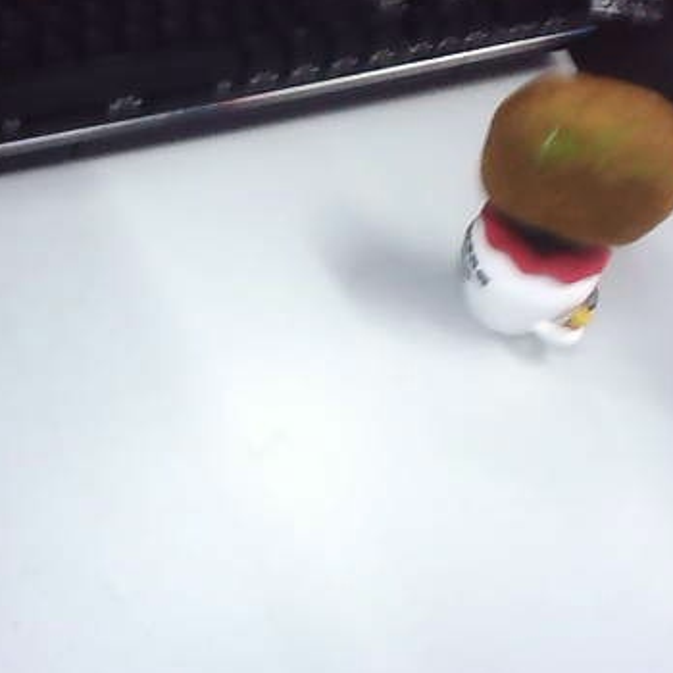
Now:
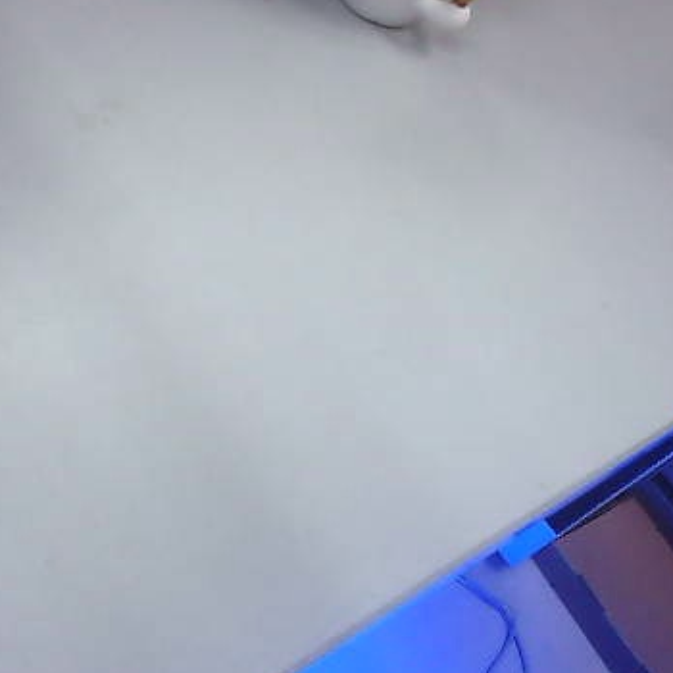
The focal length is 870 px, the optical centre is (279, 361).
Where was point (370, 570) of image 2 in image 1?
out of view
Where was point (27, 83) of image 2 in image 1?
[214, 421]
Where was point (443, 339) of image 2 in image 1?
[549, 654]
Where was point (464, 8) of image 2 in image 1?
[575, 330]
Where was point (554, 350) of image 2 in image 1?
[654, 665]
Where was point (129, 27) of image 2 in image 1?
[293, 360]
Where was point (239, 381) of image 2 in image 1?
out of view
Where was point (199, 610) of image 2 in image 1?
out of view
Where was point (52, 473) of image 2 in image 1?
out of view
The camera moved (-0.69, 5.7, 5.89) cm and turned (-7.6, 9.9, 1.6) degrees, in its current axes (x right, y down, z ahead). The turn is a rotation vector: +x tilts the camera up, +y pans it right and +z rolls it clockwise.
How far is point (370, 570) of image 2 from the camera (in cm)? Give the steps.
Same point in image 1: out of view, so can't triangulate
Estimated depth: about 18.5 cm
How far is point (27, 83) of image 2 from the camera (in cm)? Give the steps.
Same point in image 1: (214, 421)
Lens distortion: small
Without the rotation = (214, 421) rotated by (7.6, -9.9, -1.6) degrees = (59, 309)
Shift in y = 309 - 83 = 226 px
Pixels from centre = 309 - 361 = -52 px
Depth = (focal length * move down - pixels from centre * move ahead) / shift = (870 * 5.7 - (-52) * 5.89) / 226 = (4959 - (-306.28)) / 226 = 5265.28 / 226 = 23.3 cm
